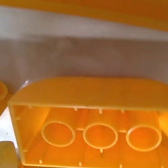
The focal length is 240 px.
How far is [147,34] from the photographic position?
0.288 feet

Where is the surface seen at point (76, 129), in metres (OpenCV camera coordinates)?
(-0.003, 0.016, 0.089)

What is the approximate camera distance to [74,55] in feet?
0.320

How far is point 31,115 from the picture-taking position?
0.096 m

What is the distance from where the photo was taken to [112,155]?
9.5cm

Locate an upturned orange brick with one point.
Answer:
[100, 124]

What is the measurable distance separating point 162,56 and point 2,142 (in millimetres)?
69

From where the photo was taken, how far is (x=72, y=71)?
10.2 centimetres

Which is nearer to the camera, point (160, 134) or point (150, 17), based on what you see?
point (150, 17)

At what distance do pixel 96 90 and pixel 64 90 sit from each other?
0.039ft

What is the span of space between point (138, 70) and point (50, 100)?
1.49 inches

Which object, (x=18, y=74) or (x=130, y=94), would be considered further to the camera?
(x=18, y=74)

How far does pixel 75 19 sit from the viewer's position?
0.089 meters

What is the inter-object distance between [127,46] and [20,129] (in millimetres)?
51

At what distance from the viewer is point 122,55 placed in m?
0.094

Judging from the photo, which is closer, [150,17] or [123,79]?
[150,17]

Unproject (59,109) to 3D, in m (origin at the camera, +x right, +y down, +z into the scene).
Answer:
(-0.009, 0.009, 0.091)

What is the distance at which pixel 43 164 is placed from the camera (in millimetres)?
98
